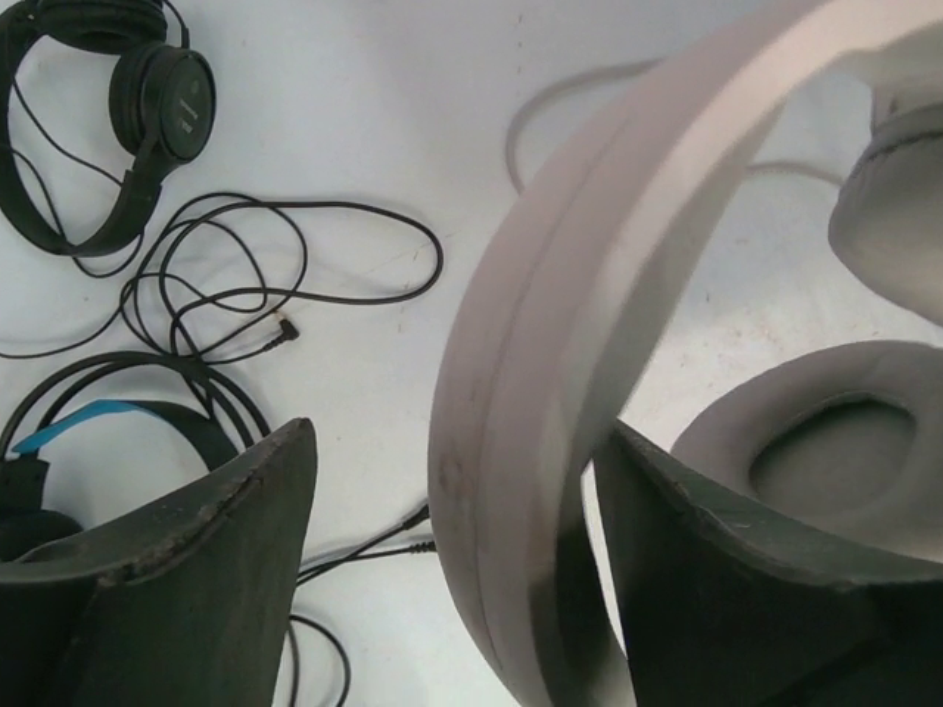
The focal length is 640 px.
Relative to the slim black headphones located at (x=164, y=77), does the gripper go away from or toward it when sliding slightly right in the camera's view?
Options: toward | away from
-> away from
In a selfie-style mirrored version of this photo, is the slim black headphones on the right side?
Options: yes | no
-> yes
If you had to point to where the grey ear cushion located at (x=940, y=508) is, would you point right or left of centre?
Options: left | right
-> right
